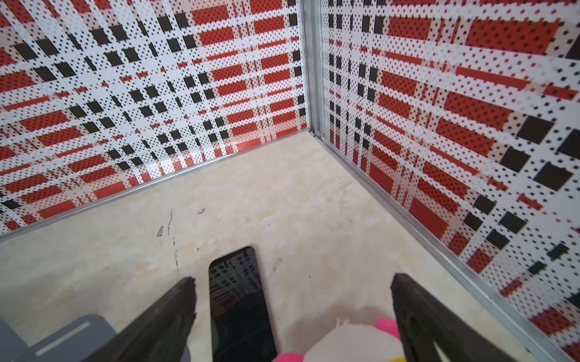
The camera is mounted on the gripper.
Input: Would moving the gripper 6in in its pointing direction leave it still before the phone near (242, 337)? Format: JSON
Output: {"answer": false}
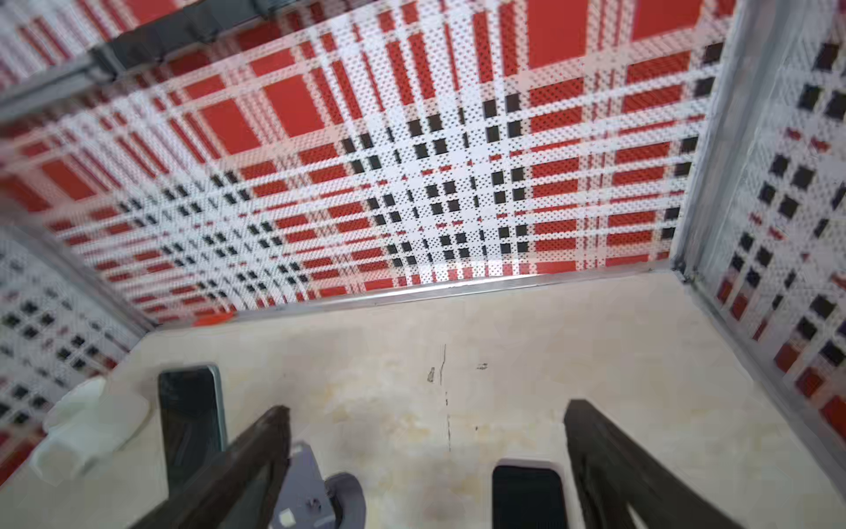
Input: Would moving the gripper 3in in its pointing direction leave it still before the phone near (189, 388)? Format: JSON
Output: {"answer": true}
